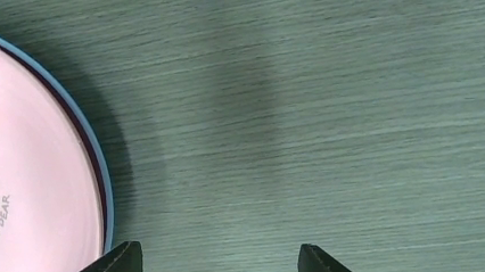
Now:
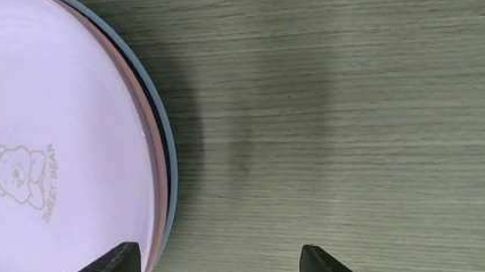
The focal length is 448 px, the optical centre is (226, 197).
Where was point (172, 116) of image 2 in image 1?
[108, 142]
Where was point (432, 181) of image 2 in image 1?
[354, 170]
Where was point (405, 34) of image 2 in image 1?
[308, 42]
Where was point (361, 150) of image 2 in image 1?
[287, 151]
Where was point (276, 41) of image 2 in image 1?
[194, 61]
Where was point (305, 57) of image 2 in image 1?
[223, 72]
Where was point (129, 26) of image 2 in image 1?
[56, 62]
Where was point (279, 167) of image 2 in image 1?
[215, 177]
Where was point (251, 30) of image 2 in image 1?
[170, 53]
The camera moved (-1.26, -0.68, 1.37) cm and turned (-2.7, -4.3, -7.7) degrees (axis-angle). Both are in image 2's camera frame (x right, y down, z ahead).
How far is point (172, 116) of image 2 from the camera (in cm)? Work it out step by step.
Same point in image 1: (108, 142)
Lens distortion: small
With the camera's turn undone = (108, 142) rotated by (2.7, 4.3, 7.7) degrees = (152, 109)
Disparity in x = 152 − 172 = -20 px
Pixels from centre = 152 − 226 = -74 px
Depth = (focal length × move right − pixels from centre × move ahead) / disparity = (448 × (-1.26) − (-74) × 1.37) / (-20) = (-564.48 − (-101.38)) / (-20) = -463.1 / (-20) = 23.2 cm
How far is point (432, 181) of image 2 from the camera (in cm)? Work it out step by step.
Same point in image 1: (354, 170)
Lens distortion: small
With the camera's turn undone = (354, 170) rotated by (2.7, 4.3, 7.7) degrees = (396, 168)
Disparity in x = 396 − 432 = -36 px
Pixels from centre = 396 − 226 = 170 px
Depth = (focal length × move right − pixels from centre × move ahead) / disparity = (448 × (-1.26) − 170 × 1.37) / (-36) = (-564.48 − 232.9) / (-36) = -797.38 / (-36) = 22.1 cm
